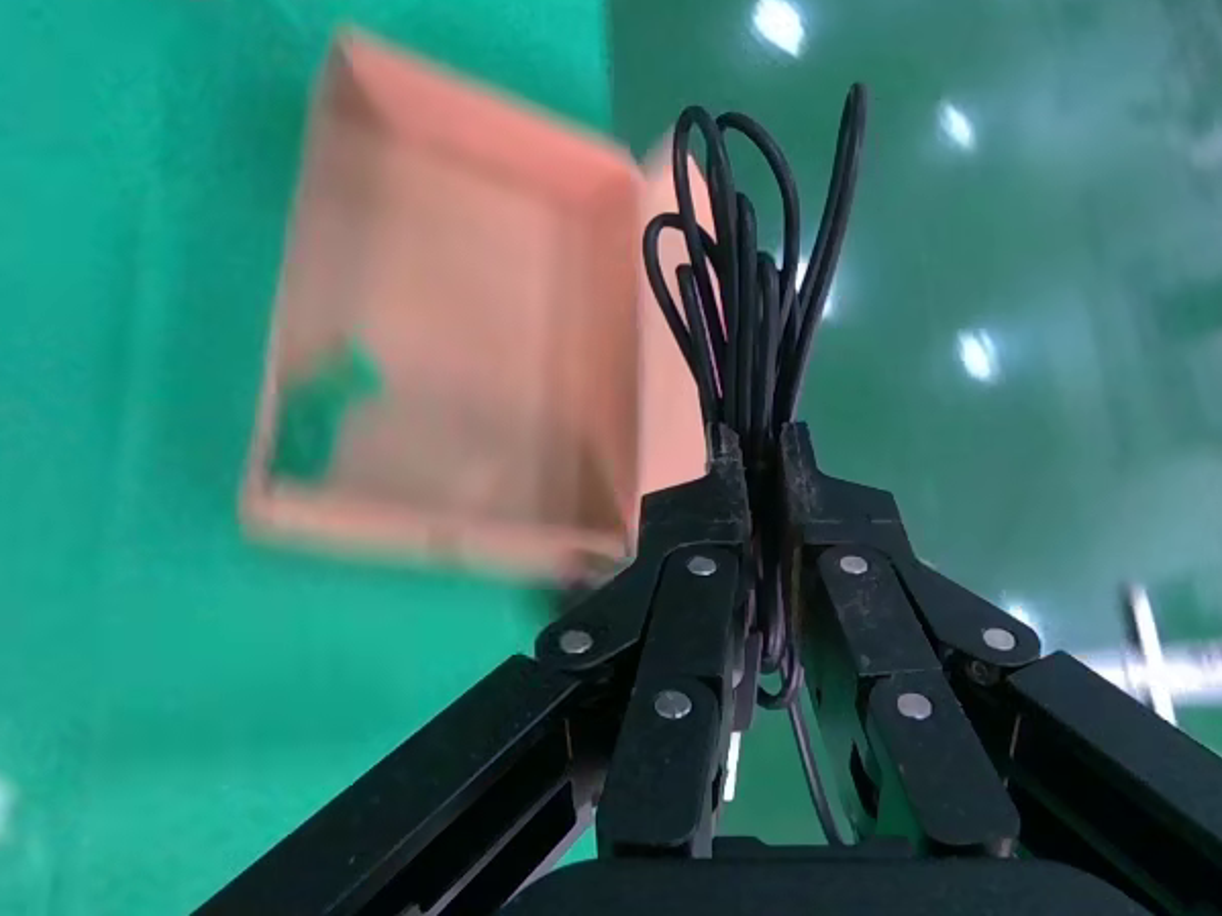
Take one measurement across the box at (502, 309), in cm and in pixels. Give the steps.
Actual size ≈ 24.1 cm
Endpoints: (458, 560), (538, 110)
Size in the image = sqrt((538 - 458)^2 + (560 - 110)^2) = 457 px
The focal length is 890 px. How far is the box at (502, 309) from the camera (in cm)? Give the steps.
Depth = focal length * actual size / size in the image = 890 * 24.1 / 457 = 46.9 cm
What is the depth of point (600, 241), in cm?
51.3
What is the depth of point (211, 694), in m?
0.342
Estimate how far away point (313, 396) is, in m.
0.392
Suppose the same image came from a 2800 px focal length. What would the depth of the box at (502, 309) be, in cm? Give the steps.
Depth = focal length * actual size / size in the image = 2800 * 24.1 / 457 = 147.7 cm
